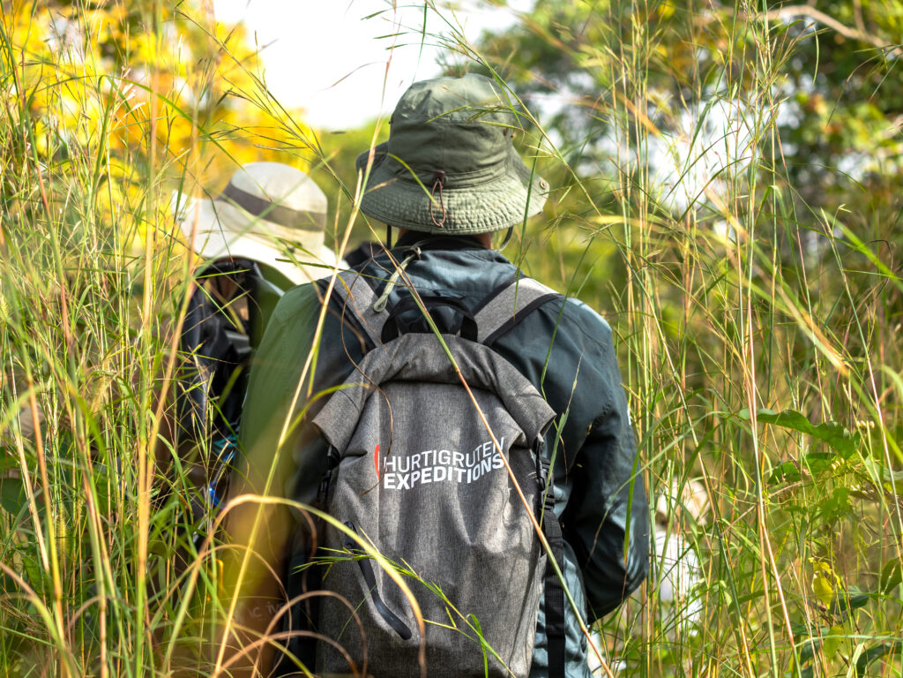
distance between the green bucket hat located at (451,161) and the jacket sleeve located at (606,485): 52 centimeters
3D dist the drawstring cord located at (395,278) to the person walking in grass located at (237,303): 91 centimeters
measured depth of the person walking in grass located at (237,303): 250 centimeters
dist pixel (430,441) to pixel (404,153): 46 centimeters
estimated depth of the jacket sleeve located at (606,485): 172 centimeters
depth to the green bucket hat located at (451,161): 182 centimeters
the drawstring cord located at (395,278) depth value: 167 centimeters
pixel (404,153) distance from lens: 183 centimeters
